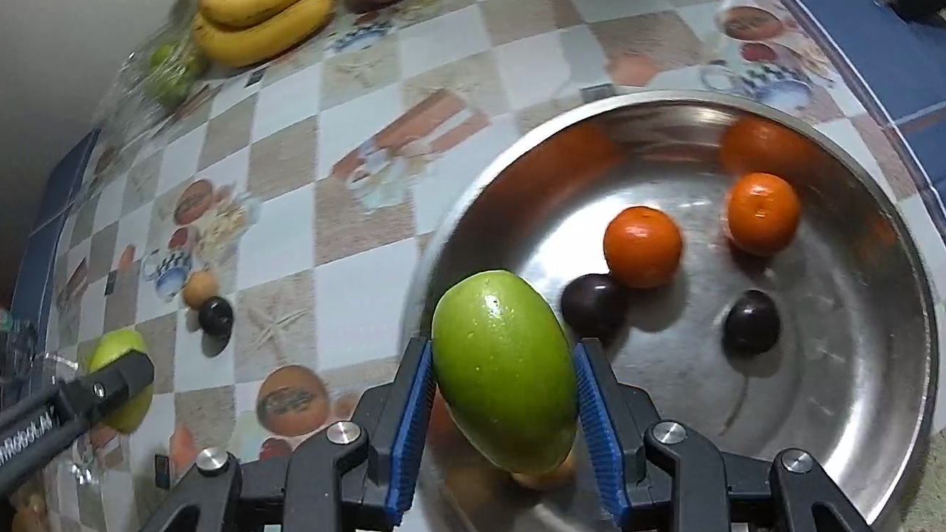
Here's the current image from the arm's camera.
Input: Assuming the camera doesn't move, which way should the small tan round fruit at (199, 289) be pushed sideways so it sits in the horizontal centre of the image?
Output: right
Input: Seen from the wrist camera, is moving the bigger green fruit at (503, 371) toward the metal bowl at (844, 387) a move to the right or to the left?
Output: right
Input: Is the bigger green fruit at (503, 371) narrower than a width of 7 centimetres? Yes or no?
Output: yes
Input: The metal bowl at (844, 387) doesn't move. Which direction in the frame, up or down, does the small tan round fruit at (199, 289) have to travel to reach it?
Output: down
